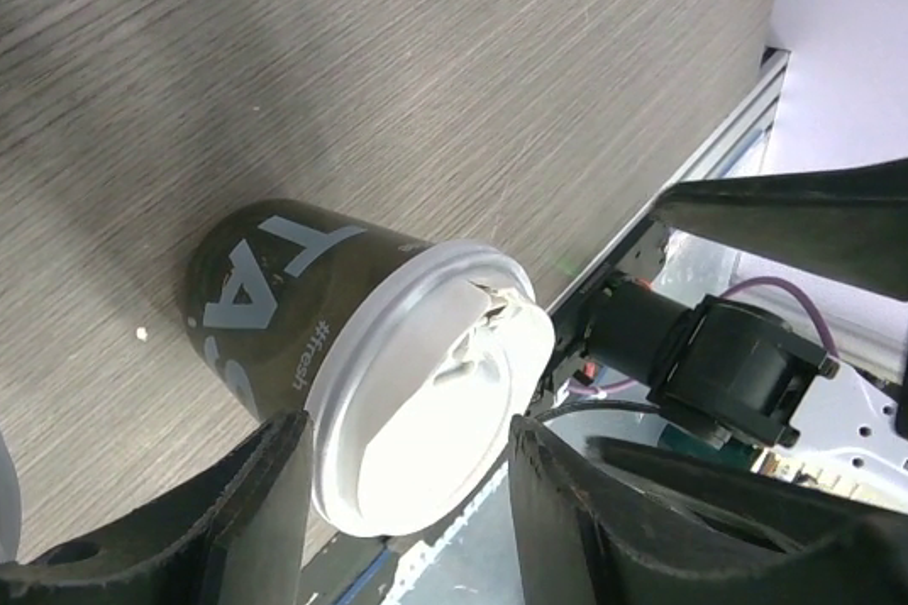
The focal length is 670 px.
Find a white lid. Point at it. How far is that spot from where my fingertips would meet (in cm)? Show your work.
Where the fingertips would meet: pixel (408, 420), depth ~ 14.9 cm
White lid: pixel (412, 432), depth ~ 17.7 cm
Forward = object depth - fingertip depth = 17.7 - 14.9 = 2.8 cm
Right of the fingertips ~ 0.0 cm
Down from the fingertips ~ 0.7 cm
Straight-line distance = sqrt(forward**2 + right**2 + down**2) = sqrt(2.8**2 + 0.0**2 + 0.7**2) = 2.9 cm
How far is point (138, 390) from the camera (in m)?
0.227
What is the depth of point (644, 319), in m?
0.448
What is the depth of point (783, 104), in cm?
61.4
